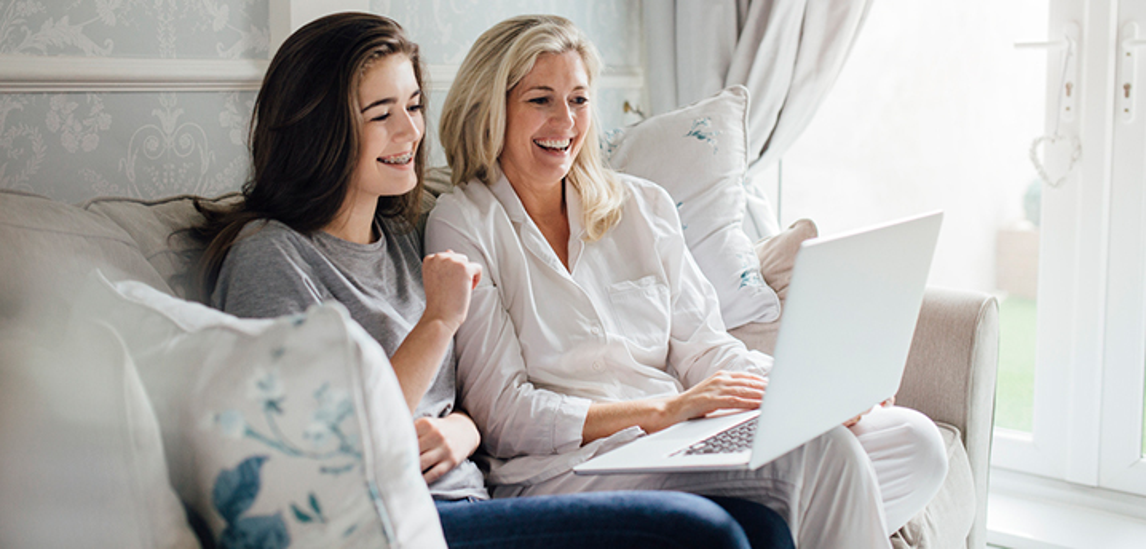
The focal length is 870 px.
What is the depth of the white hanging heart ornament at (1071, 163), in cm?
221.1
